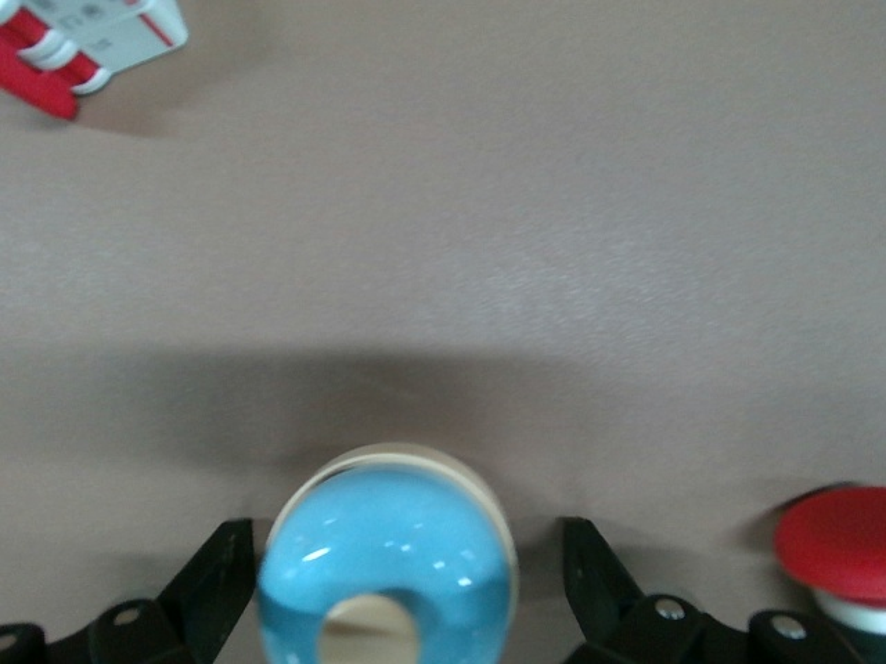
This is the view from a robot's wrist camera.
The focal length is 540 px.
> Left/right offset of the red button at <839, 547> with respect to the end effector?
right 9.8 centimeters
